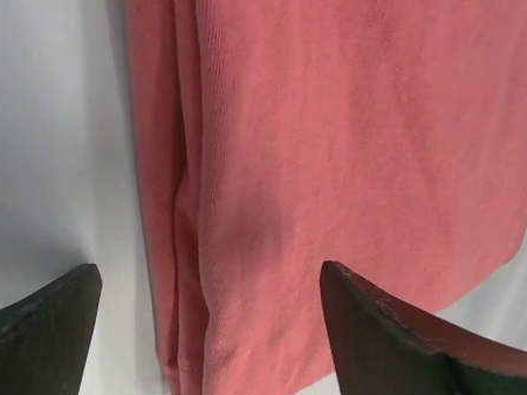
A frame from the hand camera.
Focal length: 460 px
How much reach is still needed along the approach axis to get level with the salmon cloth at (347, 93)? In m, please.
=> Approximately 0.060 metres
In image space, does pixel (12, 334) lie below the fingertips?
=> Yes
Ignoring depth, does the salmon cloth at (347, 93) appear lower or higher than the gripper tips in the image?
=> Higher
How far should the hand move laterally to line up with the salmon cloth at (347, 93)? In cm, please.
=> 5.2 centimetres right
